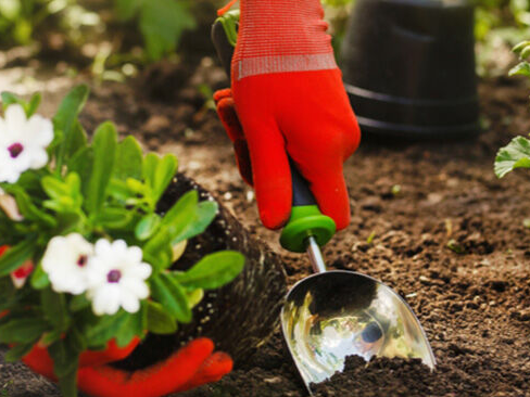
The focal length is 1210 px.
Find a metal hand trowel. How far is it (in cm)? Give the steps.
Location: (335, 293)
Endpoints: (213, 26), (368, 358)
Apparent size = √((368 - 213)² + (358 - 26)²) = 366 px
Physical size ≈ 28.7 cm
Depth = focal length · physical size / apparent size = 1210 · 28.7 / 366 = 94.9 cm
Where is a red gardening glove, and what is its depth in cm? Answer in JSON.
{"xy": [92, 371], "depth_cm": 76.6}
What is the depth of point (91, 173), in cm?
69.5
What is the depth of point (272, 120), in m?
0.934
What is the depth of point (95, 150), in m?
0.689
